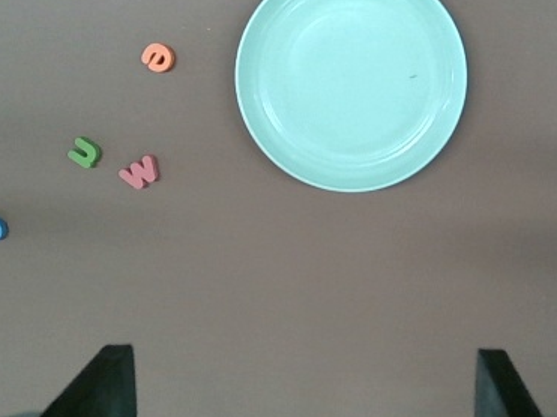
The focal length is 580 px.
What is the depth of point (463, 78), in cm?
49.5
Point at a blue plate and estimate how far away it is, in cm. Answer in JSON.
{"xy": [350, 65], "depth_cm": 51.5}
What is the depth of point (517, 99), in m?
0.519
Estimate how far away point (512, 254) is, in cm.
55.2
